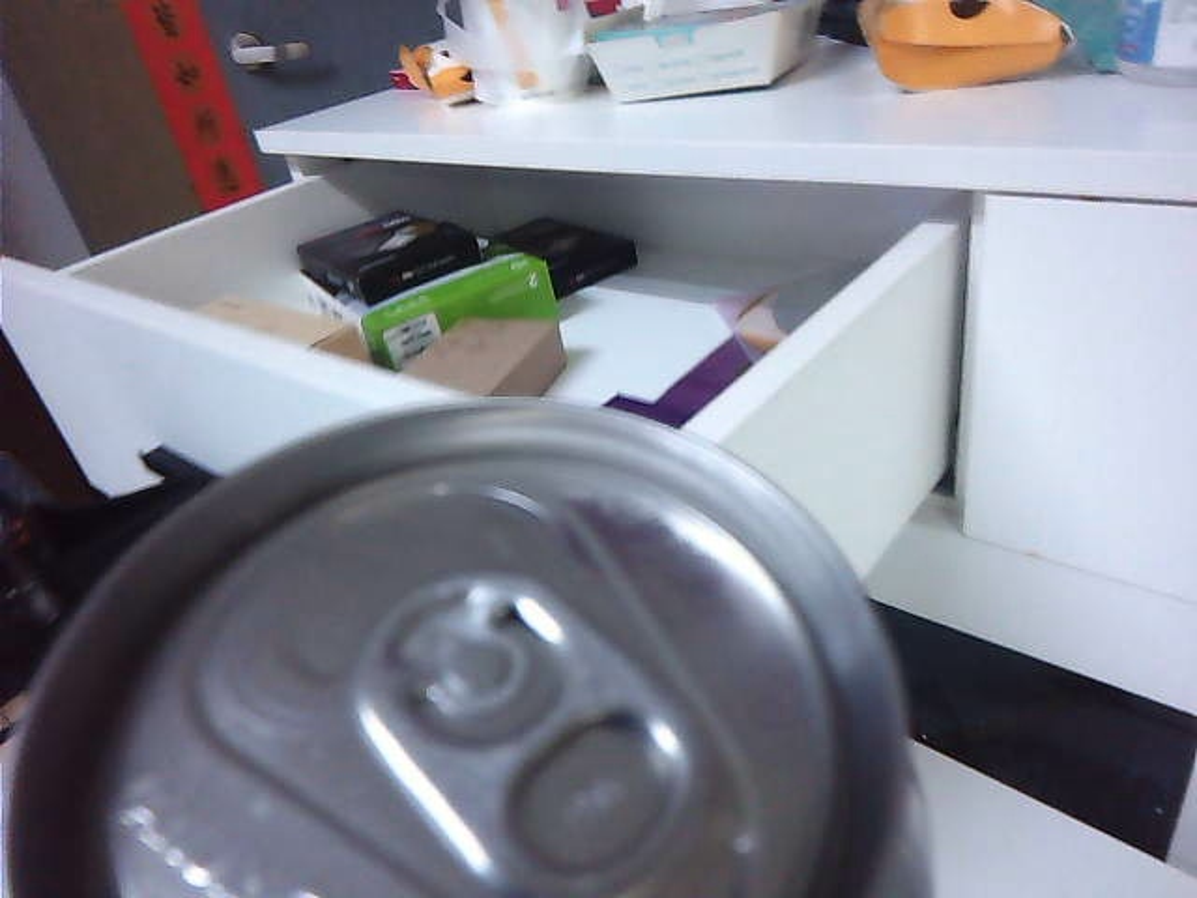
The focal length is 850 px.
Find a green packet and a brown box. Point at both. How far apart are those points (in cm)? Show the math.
Green packet: at (509, 285), depth ≈ 59.9 cm
Brown box: at (492, 356), depth ≈ 55.1 cm
Gap across the image ≈ 5.5 cm
Depth gap = 59.9 − 55.1 = 4.8 cm
Total distance = √(gap across the image² + depth gap²) = √(5.5² + 4.8²) = 7.3 cm
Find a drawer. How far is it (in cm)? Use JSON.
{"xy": [846, 412], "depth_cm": 35.8}
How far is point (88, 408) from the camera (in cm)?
51.6
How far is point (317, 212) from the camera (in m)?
0.710
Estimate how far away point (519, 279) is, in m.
0.602
